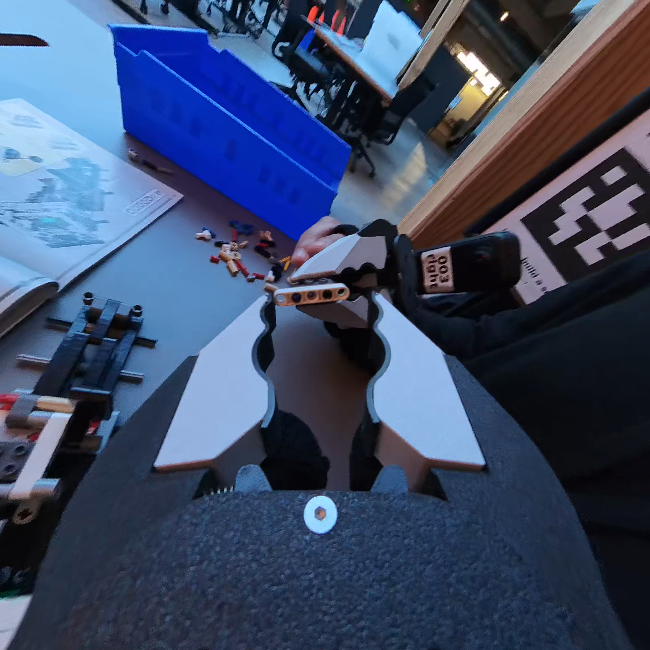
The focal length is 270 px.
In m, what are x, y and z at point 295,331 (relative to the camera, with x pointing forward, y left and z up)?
(0.326, 0.036, -0.007)

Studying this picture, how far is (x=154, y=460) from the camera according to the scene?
0.06 metres

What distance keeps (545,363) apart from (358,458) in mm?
210

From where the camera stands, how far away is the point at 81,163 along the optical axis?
0.29 metres

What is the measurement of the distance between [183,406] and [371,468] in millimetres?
248

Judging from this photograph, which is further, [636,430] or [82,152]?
[82,152]

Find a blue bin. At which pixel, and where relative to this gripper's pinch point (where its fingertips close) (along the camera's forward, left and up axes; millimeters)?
[225, 133], offset (175, 120, 215)

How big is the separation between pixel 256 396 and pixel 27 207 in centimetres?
30.8

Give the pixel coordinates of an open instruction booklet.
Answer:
(70, 197)

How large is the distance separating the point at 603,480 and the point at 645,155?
1.527ft

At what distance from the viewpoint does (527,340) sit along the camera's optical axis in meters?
0.30

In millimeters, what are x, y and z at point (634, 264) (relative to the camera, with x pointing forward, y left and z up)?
(285, -324, 63)

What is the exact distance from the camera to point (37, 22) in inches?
14.91

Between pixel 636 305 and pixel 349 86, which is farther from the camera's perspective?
pixel 349 86

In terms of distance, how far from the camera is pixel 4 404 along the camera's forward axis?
5.57 inches

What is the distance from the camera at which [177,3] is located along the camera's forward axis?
2766mm

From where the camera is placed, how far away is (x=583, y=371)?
243 millimetres

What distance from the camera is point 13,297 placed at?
0.18 metres

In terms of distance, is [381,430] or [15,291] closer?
[381,430]

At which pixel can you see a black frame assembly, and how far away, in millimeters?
[95, 348], 206 millimeters
